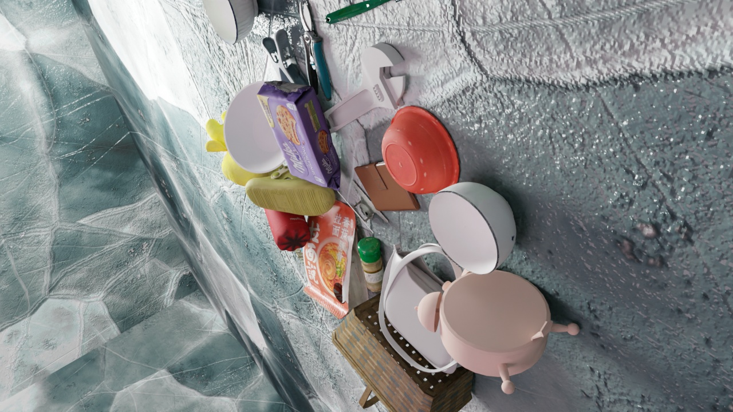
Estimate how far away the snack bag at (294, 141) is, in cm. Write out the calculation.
Edge pixels: (280, 81), (325, 187)
True size: about 19.4 cm
Size in the image = sqrt((325 - 280)^2 + (187 - 81)^2) = 115 px
Focal length: about 530 px
Distance from the camera = focal length * true size / size in the image = 530 * 19.4 / 115 = 89.4 cm
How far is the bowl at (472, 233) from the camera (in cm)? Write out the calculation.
Edge pixels: (473, 182), (473, 273)
True size: about 11.0 cm
Size in the image = 273 - 182 = 91 px
Distance from the camera = focal length * true size / size in the image = 530 * 11.0 / 91 = 64.1 cm
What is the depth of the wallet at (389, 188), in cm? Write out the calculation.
Edge pixels: (354, 168), (419, 208)
True size: about 12.0 cm
Size in the image = sqrt((419 - 354)^2 + (208 - 168)^2) = 76 px
Distance from the camera = focal length * true size / size in the image = 530 * 12.0 / 76 = 83.7 cm
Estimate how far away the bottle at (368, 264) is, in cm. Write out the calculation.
Edge pixels: (368, 236), (374, 292)
True size: about 10.5 cm
Size in the image = sqrt((374 - 368)^2 + (292 - 236)^2) = 56 px
Distance from the camera = focal length * true size / size in the image = 530 * 10.5 / 56 = 99.4 cm
